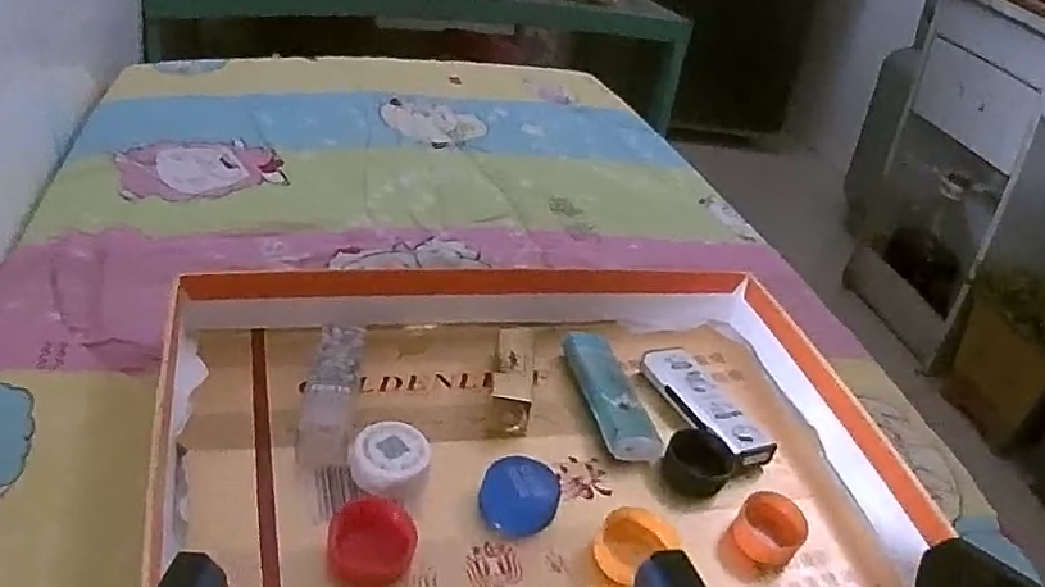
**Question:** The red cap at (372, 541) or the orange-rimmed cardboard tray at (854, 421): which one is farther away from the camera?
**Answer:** The orange-rimmed cardboard tray.

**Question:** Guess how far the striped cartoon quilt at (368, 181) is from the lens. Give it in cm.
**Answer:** 51.6 cm.

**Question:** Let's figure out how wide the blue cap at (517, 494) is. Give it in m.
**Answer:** 0.030 m.

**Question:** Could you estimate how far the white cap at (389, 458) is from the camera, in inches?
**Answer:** 11.3 in.

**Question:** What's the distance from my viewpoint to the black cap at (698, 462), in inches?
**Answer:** 12.4 in.

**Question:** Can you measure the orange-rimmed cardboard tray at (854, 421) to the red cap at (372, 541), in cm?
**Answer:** 22.5 cm.

